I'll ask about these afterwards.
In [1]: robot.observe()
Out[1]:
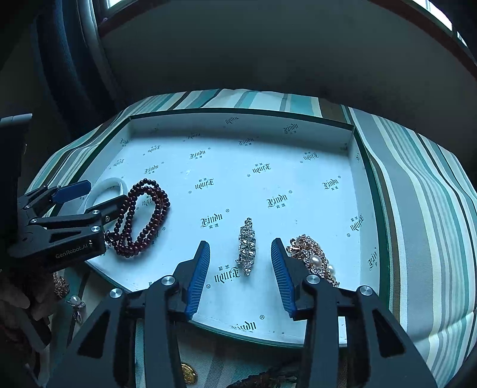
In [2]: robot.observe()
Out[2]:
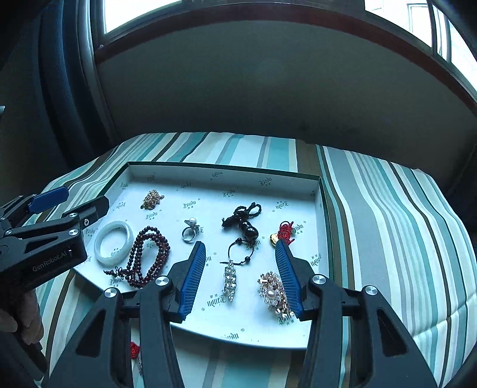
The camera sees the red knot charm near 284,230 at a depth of 20.8 centimeters.
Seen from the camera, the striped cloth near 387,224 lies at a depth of 21.4 centimeters.
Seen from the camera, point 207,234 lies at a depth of 22.2 centimeters.
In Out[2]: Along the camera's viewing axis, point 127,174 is 29.3 centimeters out.
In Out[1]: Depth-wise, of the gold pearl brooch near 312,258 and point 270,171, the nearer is the gold pearl brooch near 312,258.
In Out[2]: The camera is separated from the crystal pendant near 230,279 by 17.3 centimeters.
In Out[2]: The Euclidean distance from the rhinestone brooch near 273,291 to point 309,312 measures 10.4 centimeters.
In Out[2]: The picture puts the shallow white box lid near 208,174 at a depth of 27.4 centimeters.
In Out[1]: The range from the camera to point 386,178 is 16.9 centimeters.
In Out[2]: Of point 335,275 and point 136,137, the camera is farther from point 136,137.
